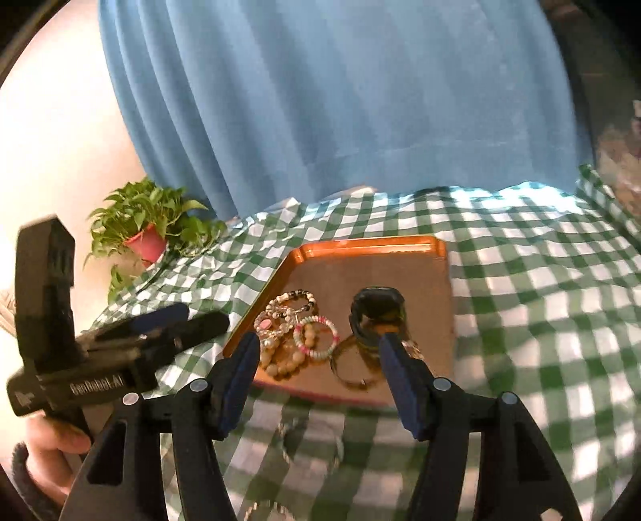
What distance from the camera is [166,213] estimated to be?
0.57 m

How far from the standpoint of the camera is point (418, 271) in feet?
1.00

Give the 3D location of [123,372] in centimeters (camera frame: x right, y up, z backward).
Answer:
(-9.2, -4.8, -8.2)

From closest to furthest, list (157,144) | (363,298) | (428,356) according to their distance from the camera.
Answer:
(428,356), (363,298), (157,144)

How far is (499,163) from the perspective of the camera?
0.33m

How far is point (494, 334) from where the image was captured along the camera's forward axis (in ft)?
0.61

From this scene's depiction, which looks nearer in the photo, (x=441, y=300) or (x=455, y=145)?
(x=441, y=300)

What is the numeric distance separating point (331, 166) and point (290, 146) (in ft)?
0.35

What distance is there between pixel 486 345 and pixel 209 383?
0.22m

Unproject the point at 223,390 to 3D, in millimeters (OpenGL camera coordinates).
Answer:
(-33, -41, -74)

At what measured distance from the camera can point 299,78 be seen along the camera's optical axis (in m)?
0.42

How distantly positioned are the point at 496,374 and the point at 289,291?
0.949ft

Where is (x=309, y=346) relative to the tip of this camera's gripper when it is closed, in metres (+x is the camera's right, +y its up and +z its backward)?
(-0.012, -0.043, -0.126)

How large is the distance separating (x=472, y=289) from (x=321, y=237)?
29.2 cm

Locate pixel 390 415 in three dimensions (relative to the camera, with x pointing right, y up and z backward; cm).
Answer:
(5.7, -11.3, -16.6)

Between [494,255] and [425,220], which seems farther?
[425,220]

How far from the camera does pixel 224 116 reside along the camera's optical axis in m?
0.51

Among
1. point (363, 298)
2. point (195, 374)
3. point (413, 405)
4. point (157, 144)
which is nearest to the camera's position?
point (413, 405)

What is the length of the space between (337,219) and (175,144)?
57.9 centimetres

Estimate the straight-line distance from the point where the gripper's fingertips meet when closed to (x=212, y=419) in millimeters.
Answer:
76

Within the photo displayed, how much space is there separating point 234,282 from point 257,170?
1.178ft

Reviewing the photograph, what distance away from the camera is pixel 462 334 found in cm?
20.3

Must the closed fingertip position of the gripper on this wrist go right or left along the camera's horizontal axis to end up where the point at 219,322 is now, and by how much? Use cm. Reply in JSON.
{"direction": "left", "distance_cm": 6.2}

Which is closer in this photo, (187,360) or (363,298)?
(363,298)

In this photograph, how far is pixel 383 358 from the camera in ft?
0.35

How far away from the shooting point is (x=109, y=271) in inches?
24.05

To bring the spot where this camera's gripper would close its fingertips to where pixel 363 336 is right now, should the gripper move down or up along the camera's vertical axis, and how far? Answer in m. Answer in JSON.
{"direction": "down", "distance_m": 0.021}
